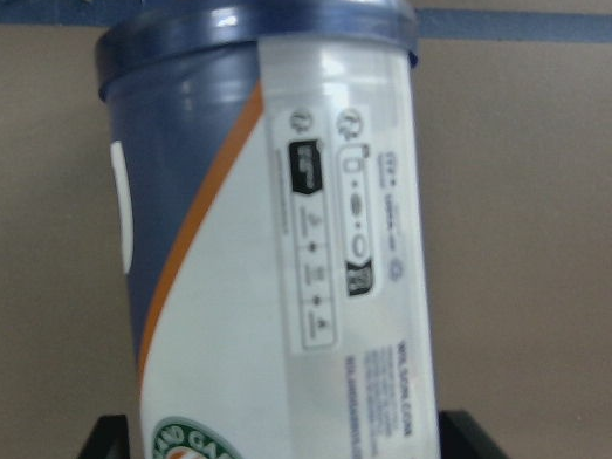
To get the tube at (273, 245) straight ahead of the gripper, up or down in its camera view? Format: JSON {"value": "up"}
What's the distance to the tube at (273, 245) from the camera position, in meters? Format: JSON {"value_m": 0.100}
